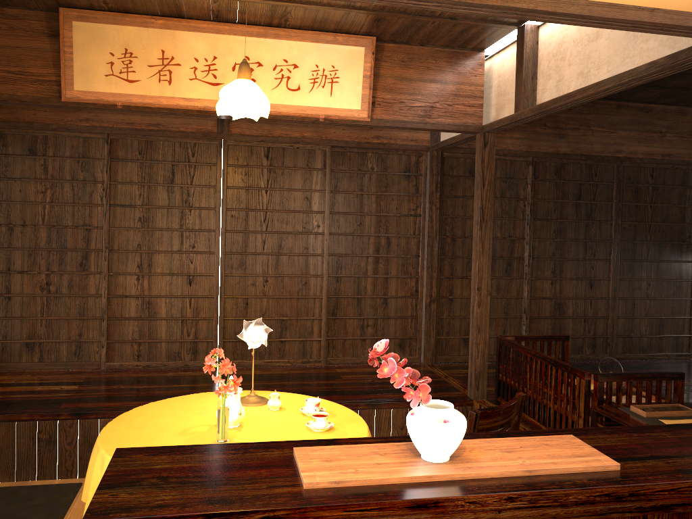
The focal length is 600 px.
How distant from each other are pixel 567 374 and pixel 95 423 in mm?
3025

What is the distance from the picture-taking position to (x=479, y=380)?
14.8ft

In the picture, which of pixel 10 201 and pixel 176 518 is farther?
pixel 10 201

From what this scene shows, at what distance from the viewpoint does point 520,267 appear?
5.87 metres

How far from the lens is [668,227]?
20.1 ft

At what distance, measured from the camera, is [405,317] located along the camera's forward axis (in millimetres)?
5639

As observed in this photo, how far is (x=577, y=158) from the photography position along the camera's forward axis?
5.88m

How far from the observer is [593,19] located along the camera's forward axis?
206 cm

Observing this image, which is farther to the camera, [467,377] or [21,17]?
[467,377]

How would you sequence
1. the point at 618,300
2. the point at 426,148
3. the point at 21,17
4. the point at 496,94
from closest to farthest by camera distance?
the point at 21,17, the point at 496,94, the point at 426,148, the point at 618,300

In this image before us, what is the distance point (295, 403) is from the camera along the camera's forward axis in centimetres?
342

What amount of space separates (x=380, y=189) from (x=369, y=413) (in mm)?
2128

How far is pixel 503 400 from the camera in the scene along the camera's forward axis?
428 cm

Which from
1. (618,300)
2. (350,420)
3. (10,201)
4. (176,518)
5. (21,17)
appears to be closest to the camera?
(176,518)

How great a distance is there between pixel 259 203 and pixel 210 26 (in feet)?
5.73

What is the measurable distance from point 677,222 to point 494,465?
5.31 meters

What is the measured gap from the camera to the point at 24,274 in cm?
499

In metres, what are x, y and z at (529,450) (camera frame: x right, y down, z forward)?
(0.60, 0.69, 1.97)

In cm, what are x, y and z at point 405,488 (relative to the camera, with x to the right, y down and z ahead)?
(17, 70, 170)

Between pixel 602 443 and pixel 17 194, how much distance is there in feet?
15.5

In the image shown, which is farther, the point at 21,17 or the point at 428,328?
the point at 428,328

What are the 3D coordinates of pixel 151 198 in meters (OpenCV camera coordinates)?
(-1.67, -0.37, 5.12)

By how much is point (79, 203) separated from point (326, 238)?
2.12m
